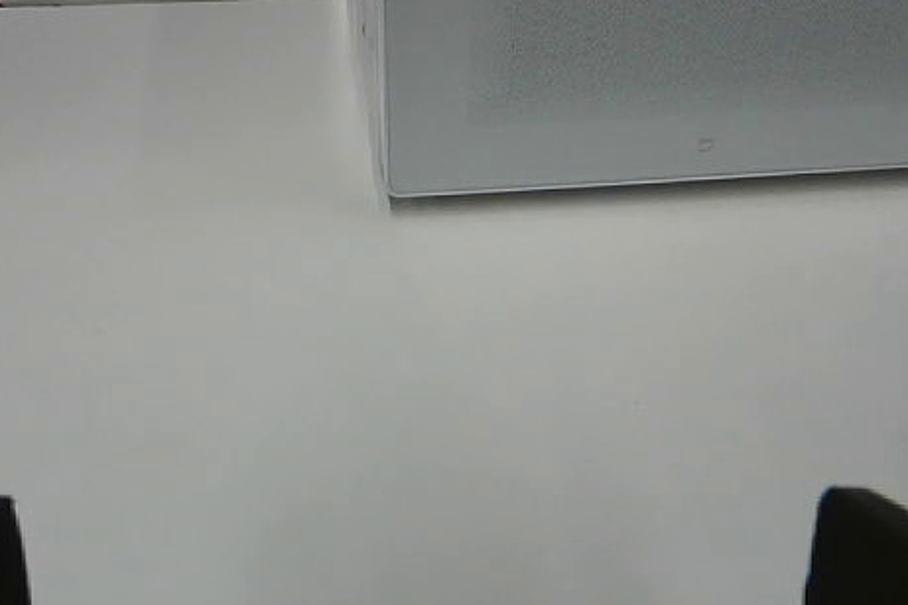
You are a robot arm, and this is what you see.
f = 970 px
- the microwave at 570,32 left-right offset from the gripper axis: Right by 7 centimetres
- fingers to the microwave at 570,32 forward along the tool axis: 34 centimetres
